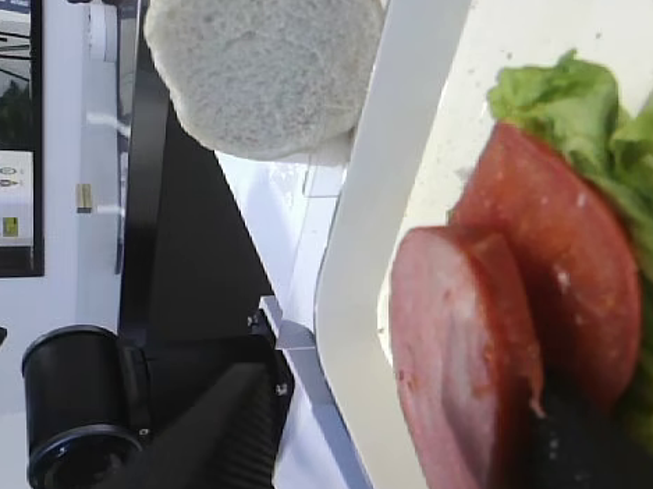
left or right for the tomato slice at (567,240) Right.
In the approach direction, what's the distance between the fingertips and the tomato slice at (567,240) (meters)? Approx. 0.011 meters.
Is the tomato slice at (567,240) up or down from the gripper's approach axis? Up.
